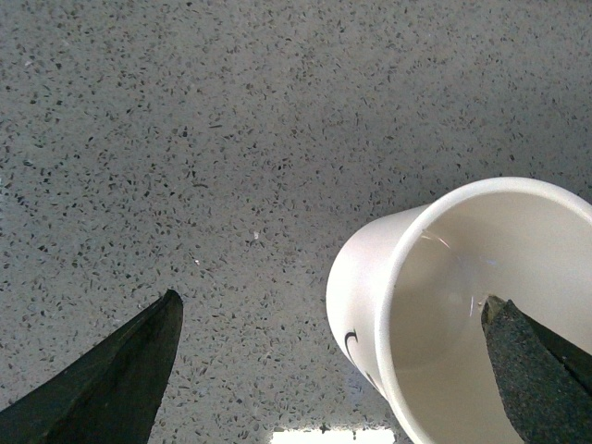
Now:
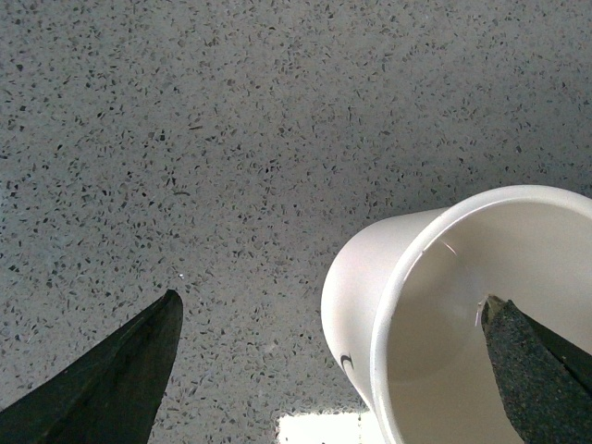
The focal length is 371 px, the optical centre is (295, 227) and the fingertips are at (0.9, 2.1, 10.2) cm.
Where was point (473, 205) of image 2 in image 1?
[465, 194]
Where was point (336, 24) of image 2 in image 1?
[346, 38]
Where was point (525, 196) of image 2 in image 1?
[513, 186]
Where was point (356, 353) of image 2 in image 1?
[361, 334]
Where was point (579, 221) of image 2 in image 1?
[566, 215]
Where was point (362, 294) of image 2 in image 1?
[365, 278]
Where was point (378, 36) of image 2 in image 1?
[385, 50]
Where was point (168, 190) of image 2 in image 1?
[188, 182]
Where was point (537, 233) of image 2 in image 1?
[525, 225]
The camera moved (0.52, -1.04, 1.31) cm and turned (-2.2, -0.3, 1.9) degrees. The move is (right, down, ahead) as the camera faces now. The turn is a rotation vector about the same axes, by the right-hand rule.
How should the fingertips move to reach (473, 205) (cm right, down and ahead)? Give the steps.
Match in image 1: (465, 194)
Lens distortion: small
Without the rotation = (465, 194) rotated by (2.2, 0.3, -1.9) degrees = (467, 174)
Shift in y = 174 - 205 = -31 px
Pixels from centre = 174 - 227 = -53 px
Depth = (focal length × move down - pixels from centre × move ahead) / shift = (371 × (-1.04) - (-53) × 1.31) / (-31) = (-385.84 - (-69.43)) / (-31) = -316.41 / (-31) = 10.2 cm
Right of the camera = (x - centre x) × depth / focal length = (473 - 295) × 10.2 / 371 = 4.9 cm
Down from the camera = (y - centre y) × depth / focal length = (205 - 227) × 10.2 / 371 = -0.6 cm
From the fingertips = (right, down, depth) - fingertips = (4.9, -0.6, 10.2) - (0.9, 2.1, 10.2) = (4.0, -2.7, 0.0) cm
Is that point where the fingertips would close? no
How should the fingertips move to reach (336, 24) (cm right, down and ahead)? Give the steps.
Match in image 1: (346, 38)
Lens distortion: small
Without the rotation = (346, 38) rotated by (2.2, 0.3, -1.9) degrees = (342, 18)
Shift in x = 342 - 336 = 6 px, too small to triangulate
Depth ≈ 18.2 cm
Right of the camera = (x - centre x) × depth / focal length = (336 - 295) × 18.2 / 371 = 2.0 cm
Down from the camera = (y - centre y) × depth / focal length = (24 - 227) × 18.2 / 371 = -10.0 cm
From the fingertips = (right, down, depth) - fingertips = (2.0, -10.0, 18.2) - (0.9, 2.1, 10.2) = (1.1, -12.1, 8.0) cm
Is that point where the fingertips would close? no
